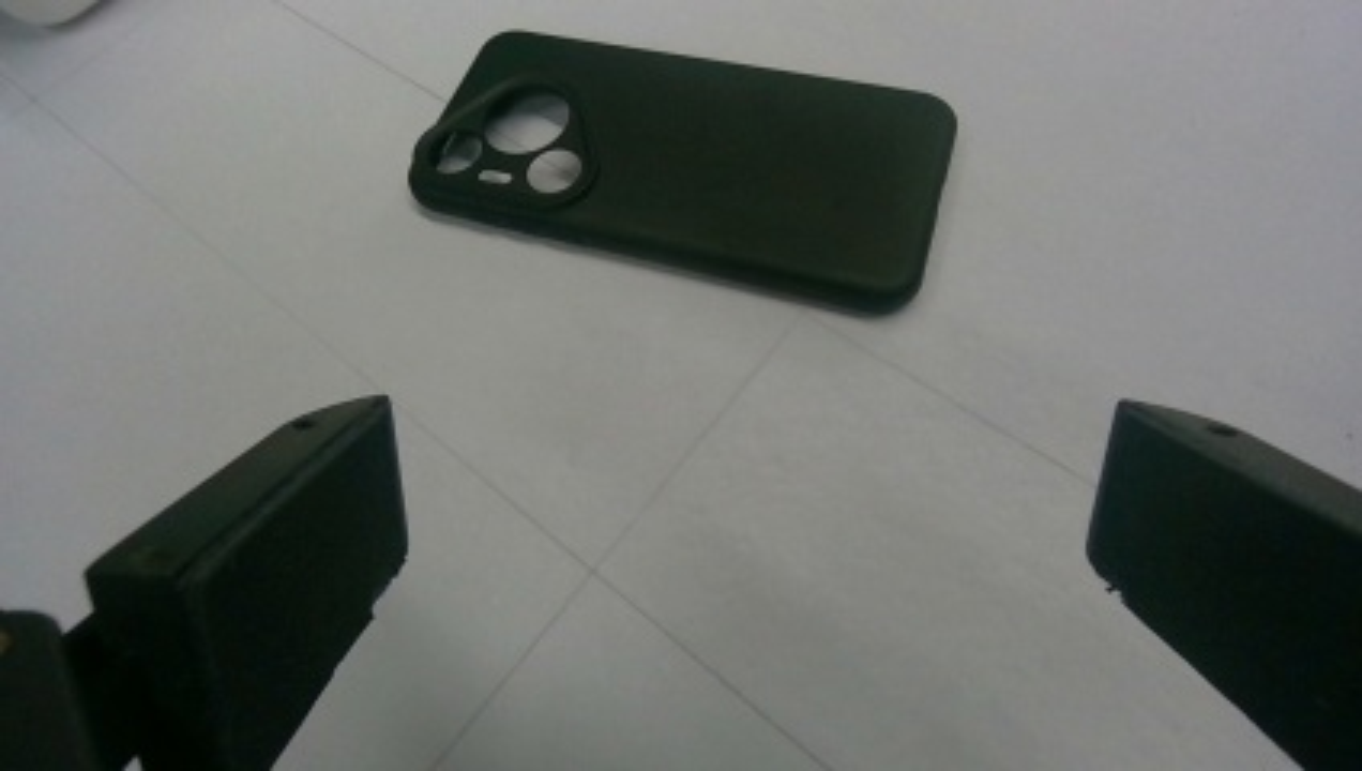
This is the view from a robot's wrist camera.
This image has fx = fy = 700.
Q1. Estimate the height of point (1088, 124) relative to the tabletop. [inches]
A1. 0.0 inches

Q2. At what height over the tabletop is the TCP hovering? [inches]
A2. 2.9 inches

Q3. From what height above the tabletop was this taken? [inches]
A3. 7.1 inches

